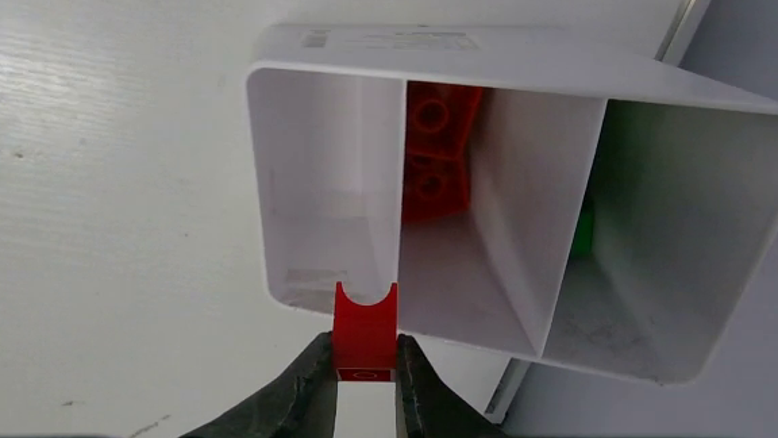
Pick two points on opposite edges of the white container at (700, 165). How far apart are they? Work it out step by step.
True size ≈ 16.1 cm
Opposite edges: (251, 129), (768, 246)
Size in the image = √((768 − 251)² + (246 − 129)²) = 530 px
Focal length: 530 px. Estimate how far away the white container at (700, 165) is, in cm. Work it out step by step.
Distance from the camera = focal length × true size ÷ size in the image = 530 × 16.1 ÷ 530 = 16.1 cm
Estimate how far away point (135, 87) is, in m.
0.224
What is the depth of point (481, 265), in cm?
23.5
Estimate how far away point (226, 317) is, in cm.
29.8
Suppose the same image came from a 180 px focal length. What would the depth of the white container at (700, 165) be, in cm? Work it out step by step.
Distance from the camera = focal length × true size ÷ size in the image = 180 × 16.1 ÷ 530 = 5.5 cm
